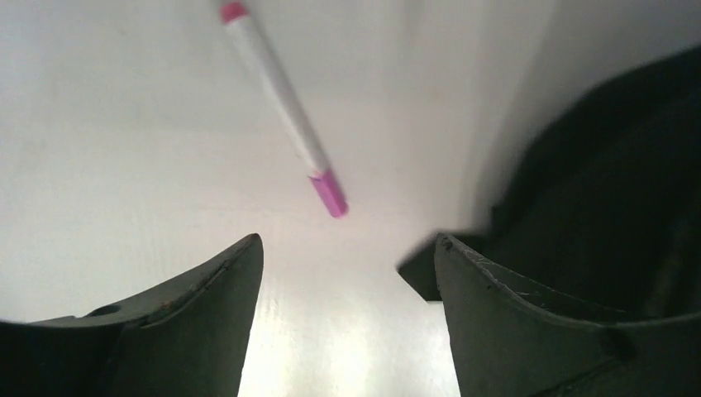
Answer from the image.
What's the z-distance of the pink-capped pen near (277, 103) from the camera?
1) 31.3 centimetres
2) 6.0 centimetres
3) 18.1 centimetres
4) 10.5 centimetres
3) 18.1 centimetres
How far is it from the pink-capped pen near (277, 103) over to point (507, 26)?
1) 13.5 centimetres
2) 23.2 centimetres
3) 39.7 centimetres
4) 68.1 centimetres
1) 13.5 centimetres
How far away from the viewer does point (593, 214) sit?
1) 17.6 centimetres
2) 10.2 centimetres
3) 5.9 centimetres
1) 17.6 centimetres
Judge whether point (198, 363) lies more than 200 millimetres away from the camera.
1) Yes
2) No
2) No
